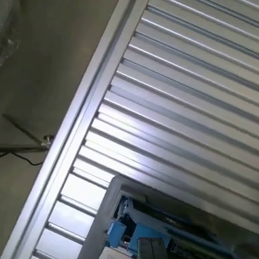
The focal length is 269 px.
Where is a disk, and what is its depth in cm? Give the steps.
Location: (122, 229)
Opposite edges: (110, 246), (120, 222)
Apparent span = sqrt((120 - 110)^2 + (246 - 222)^2) = 26 px
True span ≈ 1.8 cm
Depth = focal length * true span / apparent span = 269 * 1.8 / 26 = 18.6 cm
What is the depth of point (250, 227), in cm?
34.4
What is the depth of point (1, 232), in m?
1.190
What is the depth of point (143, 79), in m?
0.357
